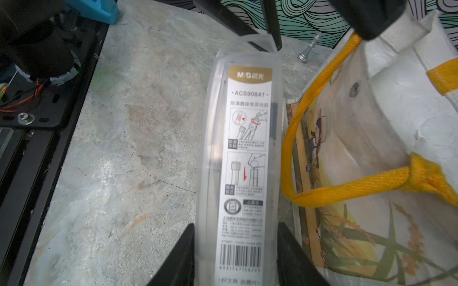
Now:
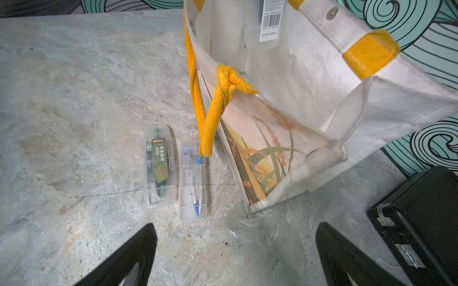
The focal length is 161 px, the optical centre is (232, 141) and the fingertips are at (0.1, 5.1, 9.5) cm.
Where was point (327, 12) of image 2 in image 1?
out of view
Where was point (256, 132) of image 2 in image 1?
[379, 216]
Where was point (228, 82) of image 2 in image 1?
[425, 179]
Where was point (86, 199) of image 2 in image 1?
[161, 184]
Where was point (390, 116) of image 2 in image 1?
out of view
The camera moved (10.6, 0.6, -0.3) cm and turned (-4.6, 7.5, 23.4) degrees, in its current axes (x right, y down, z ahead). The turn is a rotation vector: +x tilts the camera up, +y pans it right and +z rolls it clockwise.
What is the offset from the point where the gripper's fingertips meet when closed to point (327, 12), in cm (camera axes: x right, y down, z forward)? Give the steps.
Match in image 1: out of view, so can't triangulate
Estimated depth ~ 20.8 cm
Right of the camera ~ 12.2 cm
Down from the camera ~ -15.6 cm
Offset = (right, down, depth) - fingertips = (12.2, -15.6, 20.8) - (0.1, 5.1, 9.5) = (12.1, -20.7, 11.3) cm
Between the fingers? no
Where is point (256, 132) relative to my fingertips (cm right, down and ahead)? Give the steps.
Match in image 1: (379, 216)
Lens distortion: small
Corrected for the turn = (379, 216) rotated by (4.6, -7.5, -23.4) degrees = (355, 142)
Shift in x = 355 - 256 = 99 px
Pixels from centre = 355 - 232 = 123 px
Depth = (focal length * move right - pixels from centre * move ahead) / shift = (161 * 10.6 - 123 * (-0.3)) / 99 = (1706.6 - (-36.9)) / 99 = 1743.5 / 99 = 17.6 cm
Right of the camera ~ 2.5 cm
Down from the camera ~ -0.9 cm
Offset = (right, down, depth) - fingertips = (2.5, -0.9, 17.6) - (0.1, 5.1, 9.5) = (2.4, -6.0, 8.1) cm
Between the fingers? no
